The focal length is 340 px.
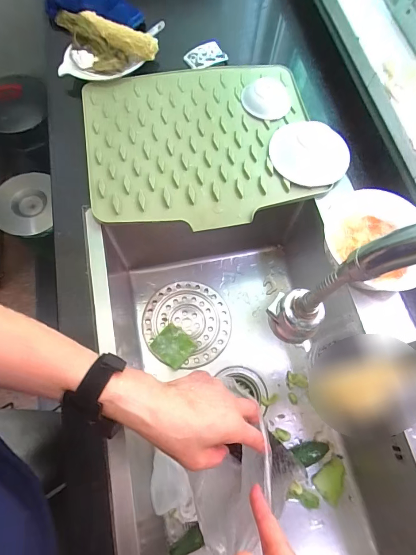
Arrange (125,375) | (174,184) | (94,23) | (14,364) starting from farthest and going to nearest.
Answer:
(94,23), (174,184), (125,375), (14,364)

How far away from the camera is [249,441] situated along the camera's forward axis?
1.135 feet

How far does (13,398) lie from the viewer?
583 mm

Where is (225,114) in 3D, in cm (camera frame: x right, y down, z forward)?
(3.2, -29.0, 60.4)

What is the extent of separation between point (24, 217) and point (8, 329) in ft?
3.35

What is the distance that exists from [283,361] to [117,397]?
416 millimetres

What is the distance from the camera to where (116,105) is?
599mm

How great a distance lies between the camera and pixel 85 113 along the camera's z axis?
610mm

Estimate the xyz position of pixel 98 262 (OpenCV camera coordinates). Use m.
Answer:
(-0.187, -0.025, 0.578)

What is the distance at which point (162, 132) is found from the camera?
58.3 cm

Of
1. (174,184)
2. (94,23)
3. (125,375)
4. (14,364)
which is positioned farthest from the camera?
(94,23)

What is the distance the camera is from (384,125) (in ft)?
1.85

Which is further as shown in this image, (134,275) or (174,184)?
(134,275)

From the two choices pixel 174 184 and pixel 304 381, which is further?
pixel 304 381

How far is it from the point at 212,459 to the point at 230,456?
0.25 metres

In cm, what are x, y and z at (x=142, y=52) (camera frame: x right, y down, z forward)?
(-11.8, -40.4, 60.8)

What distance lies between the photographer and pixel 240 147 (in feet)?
1.92

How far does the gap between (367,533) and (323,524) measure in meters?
0.07

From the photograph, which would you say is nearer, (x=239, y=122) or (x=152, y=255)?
(x=239, y=122)

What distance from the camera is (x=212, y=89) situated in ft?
2.03

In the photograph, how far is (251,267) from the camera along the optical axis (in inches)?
28.12

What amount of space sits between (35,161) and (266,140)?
1107mm

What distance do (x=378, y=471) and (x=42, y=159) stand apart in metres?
1.45
